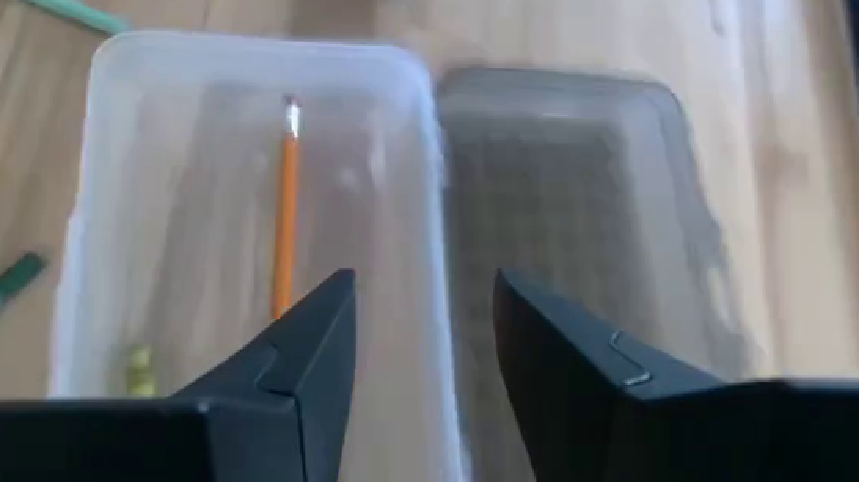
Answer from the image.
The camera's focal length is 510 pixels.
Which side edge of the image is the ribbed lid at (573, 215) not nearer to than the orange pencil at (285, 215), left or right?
Left.
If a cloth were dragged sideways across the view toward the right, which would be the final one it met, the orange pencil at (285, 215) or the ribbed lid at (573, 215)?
The ribbed lid.
